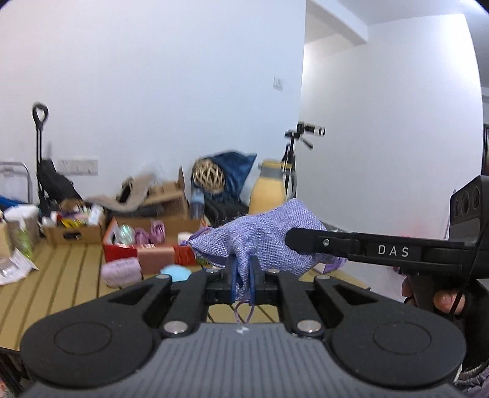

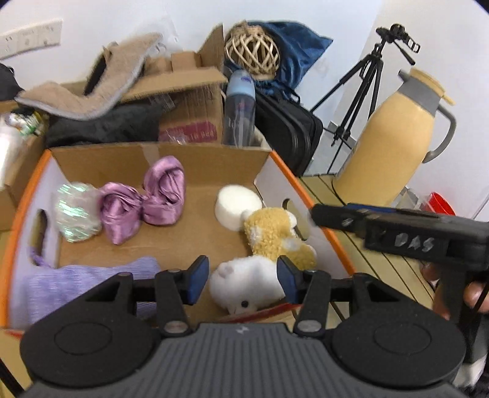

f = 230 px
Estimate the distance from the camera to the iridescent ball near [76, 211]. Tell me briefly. The iridescent ball near [76, 211] sits 0.19 m from the camera.
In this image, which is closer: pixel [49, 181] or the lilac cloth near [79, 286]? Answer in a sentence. Depth-wise, of pixel [49, 181] and the lilac cloth near [79, 286], the nearer is the lilac cloth near [79, 286].
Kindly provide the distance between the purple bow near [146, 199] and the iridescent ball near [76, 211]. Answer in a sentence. The iridescent ball near [76, 211] lies at a distance from the purple bow near [146, 199] of about 0.08 m.
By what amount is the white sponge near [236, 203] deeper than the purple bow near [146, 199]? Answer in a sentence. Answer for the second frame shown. Relative to the purple bow near [146, 199], the white sponge near [236, 203] is further back by 0.04 m.
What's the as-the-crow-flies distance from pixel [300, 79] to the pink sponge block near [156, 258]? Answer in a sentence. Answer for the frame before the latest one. The distance separating pixel [300, 79] and the pink sponge block near [156, 258] is roughly 1.66 m.
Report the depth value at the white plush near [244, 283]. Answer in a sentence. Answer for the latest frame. The distance from the camera to the white plush near [244, 283] is 0.19 m.
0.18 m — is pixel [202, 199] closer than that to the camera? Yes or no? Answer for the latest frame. No
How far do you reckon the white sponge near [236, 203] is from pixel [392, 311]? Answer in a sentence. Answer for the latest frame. Measured point to point, the white sponge near [236, 203] and pixel [392, 311] are 0.24 m apart.
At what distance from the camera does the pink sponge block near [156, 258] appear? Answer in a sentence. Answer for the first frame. The pink sponge block near [156, 258] appears at a camera distance of 0.53 m.
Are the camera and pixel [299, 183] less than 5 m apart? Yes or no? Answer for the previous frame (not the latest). Yes
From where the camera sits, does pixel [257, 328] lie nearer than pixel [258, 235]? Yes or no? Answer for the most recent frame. Yes
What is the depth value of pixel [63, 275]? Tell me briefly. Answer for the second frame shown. Pixel [63, 275] appears at a camera distance of 0.13 m.
